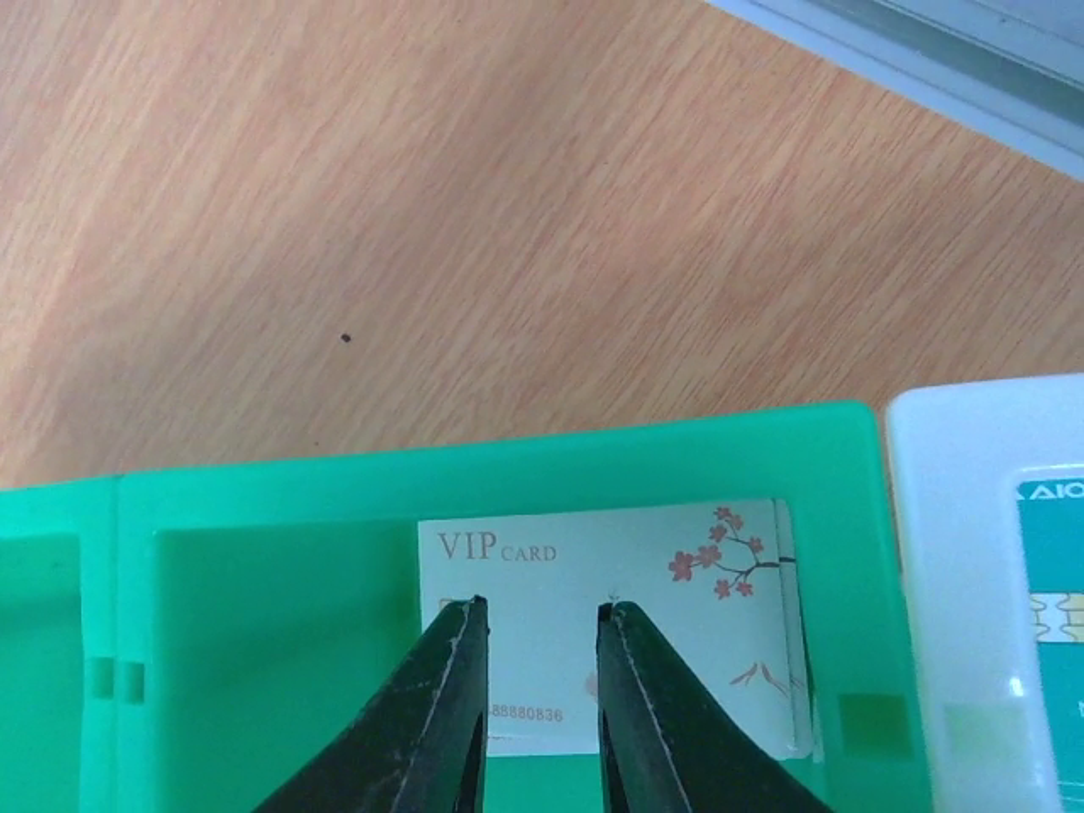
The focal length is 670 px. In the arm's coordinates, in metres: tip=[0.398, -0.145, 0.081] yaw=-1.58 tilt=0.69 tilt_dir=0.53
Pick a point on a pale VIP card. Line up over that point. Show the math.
Pale VIP card: at (702, 566)
Going straight down, the gripper lands at: (639, 587)
Error right in the picture ≈ 0.013 m
Error up in the picture ≈ 0.005 m
Picture right, in the arm's axes = (cos(yaw), sin(yaw)) = (cos(-1.58), sin(-1.58)) = (-0.009, -1.000)
Picture up, in the arm's axes = (-sin(yaw), cos(yaw)) = (1.000, -0.009)
Move = error right * picture right + error up * picture up = 0.013 * (-0.009, -1.000) + 0.005 * (1.000, -0.009) = (0.005, -0.013) m
Target = tip + move = (0.398, -0.145) + (0.005, -0.013) = (0.403, -0.158) m
Length of the move = sqrt(0.005^2 + (-0.013)^2) = 0.014 m
Lined up already (within 0.02 m)? 0.014 < 0.02, so yes
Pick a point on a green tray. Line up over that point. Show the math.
Green tray: at (200, 619)
Going straight down, the gripper lands at: (639, 587)
Error right in the picture ≈ -0.062 m
Error up in the picture ≈ -0.002 m
Picture right, in the arm's axes = (cos(yaw), sin(yaw)) = (cos(-1.58), sin(-1.58)) = (-0.009, -1.000)
Picture up, in the arm's axes = (-sin(yaw), cos(yaw)) = (1.000, -0.009)
Move = error right * picture right + error up * picture up = -0.062 * (-0.009, -1.000) + (-0.002) * (1.000, -0.009) = (-0.001, 0.062) m
Target = tip + move = (0.398, -0.145) + (-0.001, 0.062) = (0.397, -0.083) m
Length of the move = sqrt((-0.001)^2 + 0.062^2) = 0.062 m
Lined up already (within 0.02 m)? 0.062 >= 0.02, so no
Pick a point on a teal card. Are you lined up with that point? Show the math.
Teal card: at (1052, 503)
Going straight down, the gripper lands at: (639, 587)
Error right in the picture ≈ 0.075 m
Error up in the picture ≈ 0.020 m
Picture right, in the arm's axes = (cos(yaw), sin(yaw)) = (cos(-1.58), sin(-1.58)) = (-0.009, -1.000)
Picture up, in the arm's axes = (-sin(yaw), cos(yaw)) = (1.000, -0.009)
Move = error right * picture right + error up * picture up = 0.075 * (-0.009, -1.000) + 0.020 * (1.000, -0.009) = (0.019, -0.075) m
Target = tip + move = (0.398, -0.145) + (0.019, -0.075) = (0.417, -0.220) m
Length of the move = sqrt(0.019^2 + (-0.075)^2) = 0.077 m
Lined up (within 0.02 m)? 0.077 >= 0.02, so no
